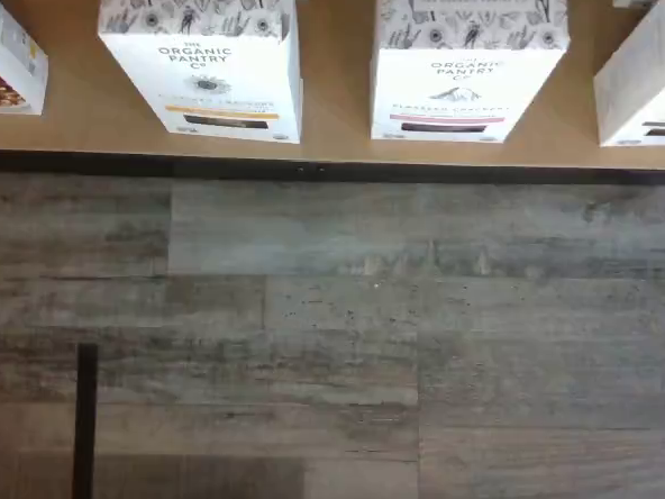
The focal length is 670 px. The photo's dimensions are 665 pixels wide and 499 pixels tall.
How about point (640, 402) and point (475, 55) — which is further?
point (640, 402)

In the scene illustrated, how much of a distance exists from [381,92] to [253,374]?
297 millimetres

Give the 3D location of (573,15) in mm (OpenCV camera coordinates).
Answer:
(224, -217, 639)

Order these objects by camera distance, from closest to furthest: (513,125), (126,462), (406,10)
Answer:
(406,10) < (513,125) < (126,462)

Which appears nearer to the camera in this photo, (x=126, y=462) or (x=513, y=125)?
(x=513, y=125)

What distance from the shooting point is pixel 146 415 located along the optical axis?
2.111 feet

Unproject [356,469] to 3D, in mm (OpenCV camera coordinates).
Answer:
(23, 205, 628)

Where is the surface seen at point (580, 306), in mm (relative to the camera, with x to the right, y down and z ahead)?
(240, 55, 656)

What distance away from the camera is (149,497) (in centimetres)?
62.8

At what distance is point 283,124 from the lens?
1.887ft

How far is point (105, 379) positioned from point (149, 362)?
4.5cm

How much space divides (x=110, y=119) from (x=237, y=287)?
19.4 centimetres

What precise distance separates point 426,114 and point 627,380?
0.323m

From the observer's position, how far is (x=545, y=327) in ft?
2.140

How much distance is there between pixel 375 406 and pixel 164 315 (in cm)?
22.3

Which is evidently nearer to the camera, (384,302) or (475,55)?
(475,55)

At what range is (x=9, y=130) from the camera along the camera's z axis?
0.624 m

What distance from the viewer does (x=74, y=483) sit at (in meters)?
0.632

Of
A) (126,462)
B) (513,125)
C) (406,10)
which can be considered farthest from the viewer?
(126,462)

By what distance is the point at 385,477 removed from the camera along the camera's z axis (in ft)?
2.056

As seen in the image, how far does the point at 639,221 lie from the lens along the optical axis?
2.206 feet

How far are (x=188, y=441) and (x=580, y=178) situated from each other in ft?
1.481

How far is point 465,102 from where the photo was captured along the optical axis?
20.49 inches
